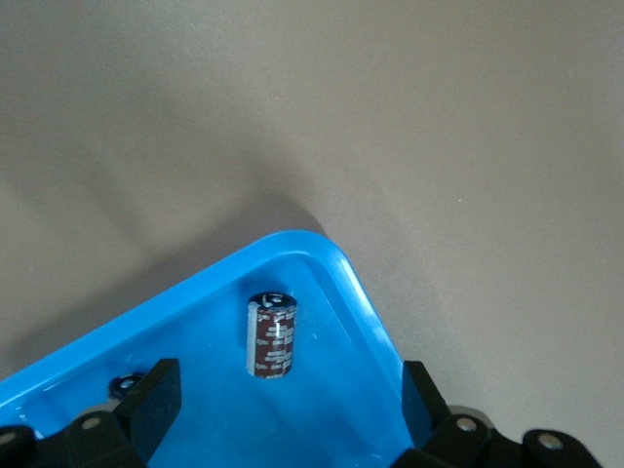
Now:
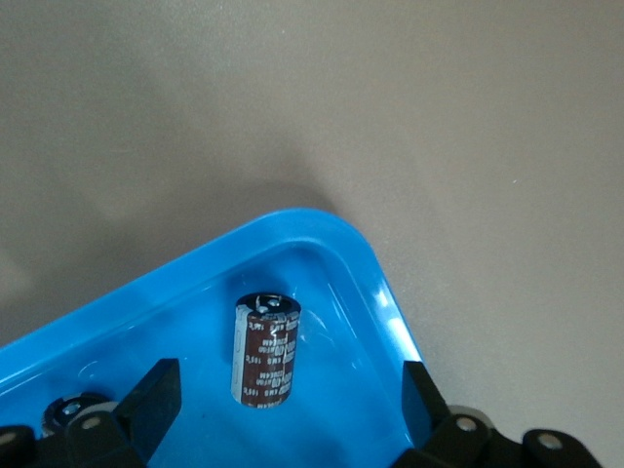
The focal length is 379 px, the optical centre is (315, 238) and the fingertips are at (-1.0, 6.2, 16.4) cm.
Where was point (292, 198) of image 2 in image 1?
[286, 220]
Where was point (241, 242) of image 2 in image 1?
[250, 256]
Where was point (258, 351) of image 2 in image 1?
[265, 336]
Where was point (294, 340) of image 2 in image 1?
[293, 327]
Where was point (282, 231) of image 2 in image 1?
[279, 247]
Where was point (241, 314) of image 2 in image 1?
[252, 308]
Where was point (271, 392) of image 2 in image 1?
[276, 366]
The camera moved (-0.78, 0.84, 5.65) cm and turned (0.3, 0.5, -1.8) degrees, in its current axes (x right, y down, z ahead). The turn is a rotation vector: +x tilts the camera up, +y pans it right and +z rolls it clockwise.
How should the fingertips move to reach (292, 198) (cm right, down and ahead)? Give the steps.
In image 1: (286, 220)
Lens distortion: small
With the camera's turn undone = (286, 220) rotated by (-0.3, -0.5, 1.8) degrees = (283, 221)
Parallax in y = 221 − 198 = 23 px
Pixels from centre = 221 − 238 = -17 px
Depth = (focal length × move down − pixels from centre × move ahead) / parallax = (379 × 0.84 − (-17) × 5.65) / 23 = (318.36 − (-96.05)) / 23 = 414.41 / 23 = 18.0 cm
Right of the camera = (x − centre x) × depth / focal length = (292 − 315) × 18.0 / 379 = -1.1 cm
Down from the camera = (y − centre y) × depth / focal length = (198 − 238) × 18.0 / 379 = -1.9 cm
Offset = (right, down, depth) − fingertips = (-1.1, -1.9, 18.0) − (-1.0, 6.2, 16.4) = (-0.1, -8.1, 1.6) cm
Between the fingers? no
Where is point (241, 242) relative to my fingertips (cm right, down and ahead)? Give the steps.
In image 1: (250, 256)
Lens distortion: small
With the camera's turn undone = (250, 256) rotated by (-0.3, -0.5, 1.8) degrees = (246, 256)
Parallax in y = 256 − 242 = 14 px
Pixels from centre = 256 − 238 = 18 px
Depth = (focal length × move down − pixels from centre × move ahead) / parallax = (379 × 0.84 − 18 × 5.65) / 14 = (318.36 − 101.7) / 14 = 216.66 / 14 = 15.5 cm
Right of the camera = (x − centre x) × depth / focal length = (241 − 315) × 15.5 / 379 = -3.0 cm
Down from the camera = (y − centre y) × depth / focal length = (242 − 238) × 15.5 / 379 = 0.2 cm
Offset = (right, down, depth) − fingertips = (-3.0, 0.2, 15.5) − (-1.0, 6.2, 16.4) = (-2.0, -6.0, -0.9) cm
Between the fingers? no
